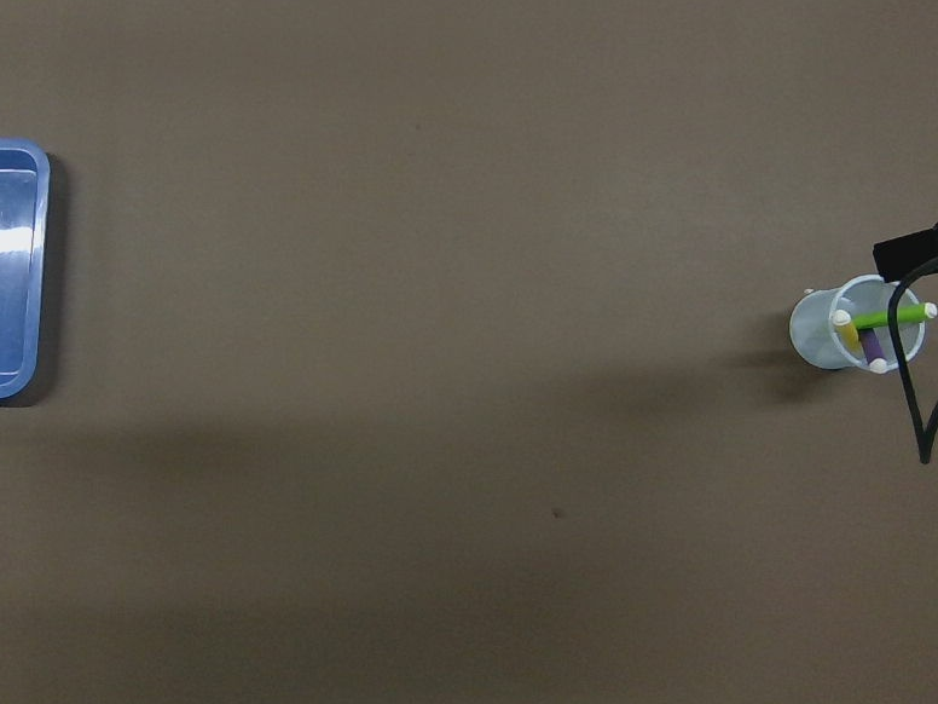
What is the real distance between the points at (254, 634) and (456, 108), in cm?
58.8
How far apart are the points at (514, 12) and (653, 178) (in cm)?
24.3
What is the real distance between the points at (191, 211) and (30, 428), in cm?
27.7
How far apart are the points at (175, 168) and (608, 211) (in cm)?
47.0
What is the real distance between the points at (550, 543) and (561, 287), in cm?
26.5
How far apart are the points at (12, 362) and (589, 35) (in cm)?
70.9
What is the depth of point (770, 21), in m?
0.932
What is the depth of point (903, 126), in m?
0.922
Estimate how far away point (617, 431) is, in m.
0.860
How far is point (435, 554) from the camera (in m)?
0.847
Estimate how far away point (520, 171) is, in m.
0.901
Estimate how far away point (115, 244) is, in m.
0.887
